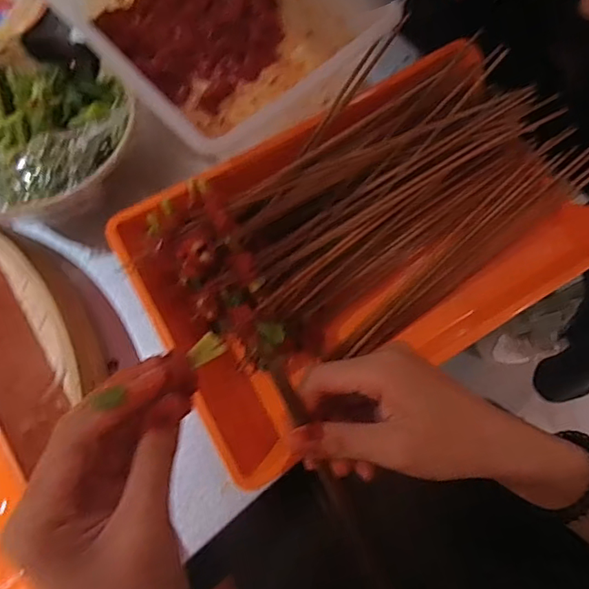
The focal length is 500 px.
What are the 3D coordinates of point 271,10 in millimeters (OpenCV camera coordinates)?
(-23, -320, 562)

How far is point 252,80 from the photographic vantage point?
0.549 meters

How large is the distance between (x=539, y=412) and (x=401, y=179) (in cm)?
67.5

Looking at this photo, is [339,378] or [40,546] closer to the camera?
[40,546]

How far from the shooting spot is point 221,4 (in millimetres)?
546

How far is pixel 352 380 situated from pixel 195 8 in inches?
18.39

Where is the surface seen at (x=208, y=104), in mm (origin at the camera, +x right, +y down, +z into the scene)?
(-88, -202, 542)

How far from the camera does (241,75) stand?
55.0 cm

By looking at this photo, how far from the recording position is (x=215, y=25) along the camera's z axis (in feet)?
1.773

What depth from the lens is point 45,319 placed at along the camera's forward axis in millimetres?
452

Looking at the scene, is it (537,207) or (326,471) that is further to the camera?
(537,207)

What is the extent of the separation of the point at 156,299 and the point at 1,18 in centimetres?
43.0

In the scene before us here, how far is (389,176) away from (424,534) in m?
0.311

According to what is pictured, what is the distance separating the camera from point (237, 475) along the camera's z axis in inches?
14.83

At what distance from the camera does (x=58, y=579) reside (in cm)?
23.5

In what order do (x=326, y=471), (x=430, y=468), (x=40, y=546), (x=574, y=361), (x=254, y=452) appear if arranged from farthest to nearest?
1. (x=574, y=361)
2. (x=254, y=452)
3. (x=326, y=471)
4. (x=430, y=468)
5. (x=40, y=546)

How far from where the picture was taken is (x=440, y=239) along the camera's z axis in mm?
452

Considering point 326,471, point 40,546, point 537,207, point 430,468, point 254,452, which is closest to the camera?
point 40,546

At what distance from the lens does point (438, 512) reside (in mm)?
427

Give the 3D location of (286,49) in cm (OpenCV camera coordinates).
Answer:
(-0.6, -27.5, 55.9)

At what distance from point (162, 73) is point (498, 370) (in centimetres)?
74.8

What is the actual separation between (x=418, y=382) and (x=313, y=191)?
0.701 ft

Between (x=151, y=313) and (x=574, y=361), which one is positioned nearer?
(x=151, y=313)
